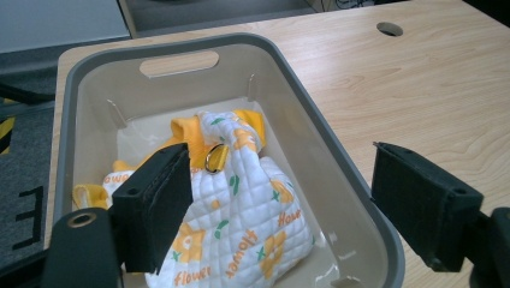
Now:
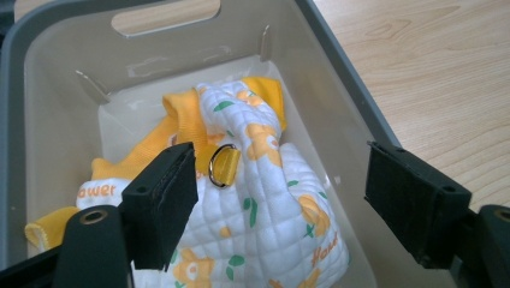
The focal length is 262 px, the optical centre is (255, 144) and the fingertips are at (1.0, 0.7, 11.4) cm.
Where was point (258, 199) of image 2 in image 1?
[240, 174]
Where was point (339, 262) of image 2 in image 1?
[303, 234]
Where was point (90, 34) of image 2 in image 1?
[124, 74]
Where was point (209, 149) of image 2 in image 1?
[206, 153]
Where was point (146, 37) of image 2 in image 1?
[163, 78]
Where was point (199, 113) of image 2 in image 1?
[199, 129]
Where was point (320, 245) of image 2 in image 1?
[284, 211]
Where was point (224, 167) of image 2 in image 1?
[216, 160]
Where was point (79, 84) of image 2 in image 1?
[108, 110]
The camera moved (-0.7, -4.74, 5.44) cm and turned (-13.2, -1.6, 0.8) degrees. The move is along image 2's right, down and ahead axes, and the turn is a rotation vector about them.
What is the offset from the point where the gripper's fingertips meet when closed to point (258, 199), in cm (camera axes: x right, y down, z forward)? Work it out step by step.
Same point in image 1: (240, 174)
Lens distortion: small
With the camera's turn undone = (240, 174) rotated by (13.2, 1.6, -0.8) degrees = (247, 114)
Disparity in y = 114 - 199 = -85 px
Pixels from centre = 114 - 144 = -30 px
Depth = (focal length · move down - pixels from centre · move ahead) / disparity = (262 · (-4.74) - (-30) · 5.44) / (-85) = (-1241.88 - (-163.2)) / (-85) = -1078.68 / (-85) = 12.7 cm
Right of the camera = (x - centre x) · depth / focal length = (258 - 255) · 12.7 / 262 = 0.1 cm
Down from the camera = (y - centre y) · depth / focal length = (199 - 144) · 12.7 / 262 = 2.7 cm
Offset = (right, down, depth) - fingertips = (0.1, 2.7, 12.7) - (1.0, 0.7, 11.4) = (-0.9, 2.0, 1.3) cm
Between the fingers? no
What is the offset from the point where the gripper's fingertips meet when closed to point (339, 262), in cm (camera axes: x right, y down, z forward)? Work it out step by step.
Same point in image 1: (303, 234)
Lens distortion: small
With the camera's turn undone = (303, 234) rotated by (13.2, 1.6, -0.8) degrees = (309, 170)
Disparity in y = 170 - 262 = -92 px
Pixels from centre = 170 - 144 = 26 px
Depth = (focal length · move down - pixels from centre · move ahead) / disparity = (262 · (-4.74) - 26 · 5.44) / (-92) = (-1241.88 - 141.44) / (-92) = -1383.32 / (-92) = 15.0 cm
Right of the camera = (x - centre x) · depth / focal length = (339 - 255) · 15.0 / 262 = 4.8 cm
Down from the camera = (y - centre y) · depth / focal length = (262 - 144) · 15.0 / 262 = 6.8 cm
Offset = (right, down, depth) - fingertips = (4.8, 6.8, 15.0) - (1.0, 0.7, 11.4) = (3.8, 6.1, 3.6) cm
Between the fingers? no
